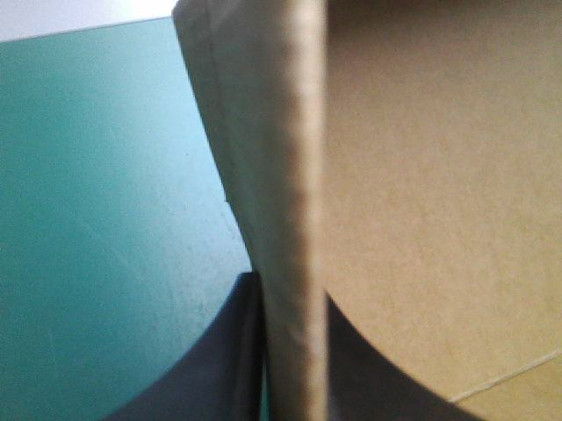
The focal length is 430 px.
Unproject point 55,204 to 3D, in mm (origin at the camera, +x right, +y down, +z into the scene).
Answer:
(-193, 15, 381)

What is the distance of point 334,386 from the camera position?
0.066 metres

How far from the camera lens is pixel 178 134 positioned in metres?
0.426

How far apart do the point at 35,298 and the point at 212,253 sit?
0.461 ft

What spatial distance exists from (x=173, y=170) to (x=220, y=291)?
123 mm

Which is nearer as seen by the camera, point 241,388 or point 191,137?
point 241,388

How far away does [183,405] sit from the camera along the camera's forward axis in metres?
0.061

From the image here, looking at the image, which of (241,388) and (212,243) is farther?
(212,243)

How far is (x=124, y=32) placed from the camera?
0.478 metres

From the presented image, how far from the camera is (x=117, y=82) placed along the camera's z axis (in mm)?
447

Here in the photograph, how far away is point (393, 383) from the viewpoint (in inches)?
2.64

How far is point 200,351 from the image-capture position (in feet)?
0.258

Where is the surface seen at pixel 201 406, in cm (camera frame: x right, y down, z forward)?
(-1.1, 3.0, 6.1)

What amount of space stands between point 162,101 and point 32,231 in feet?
0.559

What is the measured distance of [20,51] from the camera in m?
0.451

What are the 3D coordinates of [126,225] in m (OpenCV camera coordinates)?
(-0.132, 0.033, 0.378)

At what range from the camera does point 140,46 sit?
0.473m

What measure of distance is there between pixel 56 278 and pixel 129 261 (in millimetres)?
56

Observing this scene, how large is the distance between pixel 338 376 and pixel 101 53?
472mm

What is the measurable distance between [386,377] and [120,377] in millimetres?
311

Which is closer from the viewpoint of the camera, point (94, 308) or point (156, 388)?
point (156, 388)
